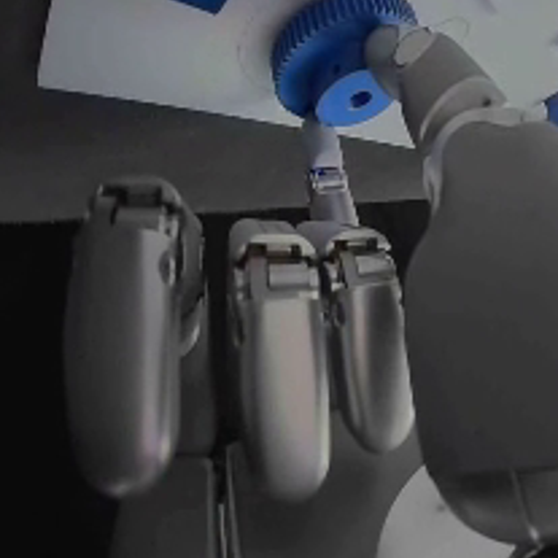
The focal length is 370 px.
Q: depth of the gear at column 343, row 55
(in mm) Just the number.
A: 116
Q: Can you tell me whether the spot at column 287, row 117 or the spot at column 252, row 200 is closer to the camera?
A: spot at column 287, row 117
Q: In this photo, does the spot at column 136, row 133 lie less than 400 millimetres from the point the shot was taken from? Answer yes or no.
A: Yes.
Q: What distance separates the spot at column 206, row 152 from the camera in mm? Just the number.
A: 201
